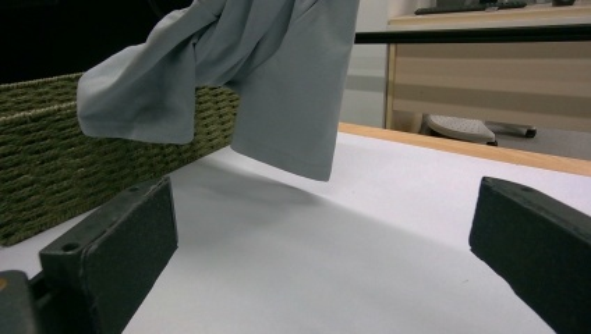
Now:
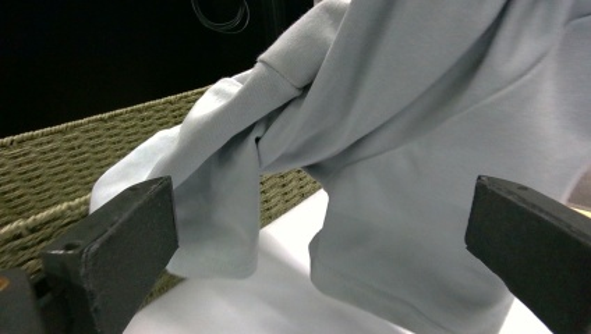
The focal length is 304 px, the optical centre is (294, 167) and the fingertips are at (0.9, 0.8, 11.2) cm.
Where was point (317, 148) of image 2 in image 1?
[228, 57]
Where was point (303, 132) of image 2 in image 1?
[218, 44]
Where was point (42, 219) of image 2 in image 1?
[40, 113]
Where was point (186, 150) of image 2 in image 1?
[149, 50]
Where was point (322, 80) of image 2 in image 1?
[227, 10]
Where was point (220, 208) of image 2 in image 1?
[170, 93]
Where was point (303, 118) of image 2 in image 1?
[217, 34]
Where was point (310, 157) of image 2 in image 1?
[225, 64]
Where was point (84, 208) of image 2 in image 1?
[70, 110]
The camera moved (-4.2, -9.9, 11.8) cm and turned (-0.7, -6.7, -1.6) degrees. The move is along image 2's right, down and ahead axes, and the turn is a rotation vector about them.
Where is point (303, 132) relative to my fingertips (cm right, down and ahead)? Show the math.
In image 1: (218, 44)
Lens distortion: small
Without the rotation = (218, 44) rotated by (0.7, 6.7, 1.6) degrees = (258, 41)
Disparity in y = 41 - 132 = -91 px
Pixels from centre = 41 - 167 = -126 px
Depth = (focal length · move down - pixels from centre · move ahead) / disparity = (304 · (-9.9) - (-126) · 11.8) / (-91) = (-3009.6 - (-1486.8)) / (-91) = -1522.8 / (-91) = 16.7 cm
Right of the camera = (x - centre x) · depth / focal length = (303 - 294) · 16.7 / 304 = 0.5 cm
Down from the camera = (y - centre y) · depth / focal length = (132 - 167) · 16.7 / 304 = -1.9 cm
Offset = (right, down, depth) - fingertips = (0.5, -1.9, 16.7) - (0.9, 0.8, 11.2) = (-0.4, -2.7, 5.5) cm
Between the fingers? no
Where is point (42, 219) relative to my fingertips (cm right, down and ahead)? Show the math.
In image 1: (40, 113)
Lens distortion: small
Without the rotation = (40, 113) rotated by (0.7, 6.7, 1.6) degrees = (96, 108)
Disparity in y = 108 - 219 = -111 px
Pixels from centre = 108 - 167 = -59 px
Depth = (focal length · move down - pixels from centre · move ahead) / disparity = (304 · (-9.9) - (-59) · 11.8) / (-111) = (-3009.6 - (-696.2)) / (-111) = -2313.4 / (-111) = 20.8 cm
Right of the camera ≈ -17.5 cm
Down from the camera ≈ 3.6 cm
Offset = (right, down, depth) - fingertips = (-17.5, 3.6, 20.8) - (0.9, 0.8, 11.2) = (-18.4, 2.8, 9.6) cm
Between the fingers? no
